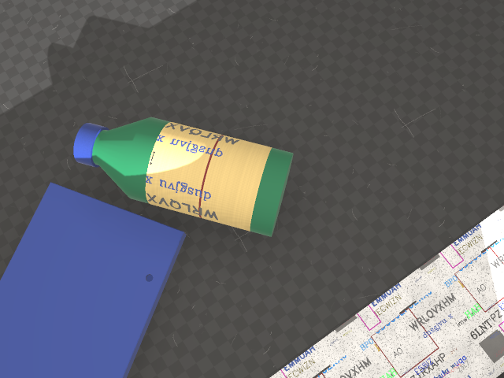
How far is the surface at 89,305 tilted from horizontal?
0 deg.

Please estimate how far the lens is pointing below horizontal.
74 deg.

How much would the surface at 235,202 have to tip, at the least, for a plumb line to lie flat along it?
50 deg.

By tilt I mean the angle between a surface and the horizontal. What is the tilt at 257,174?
1 deg.

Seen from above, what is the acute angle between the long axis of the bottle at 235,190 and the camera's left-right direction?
16 deg.

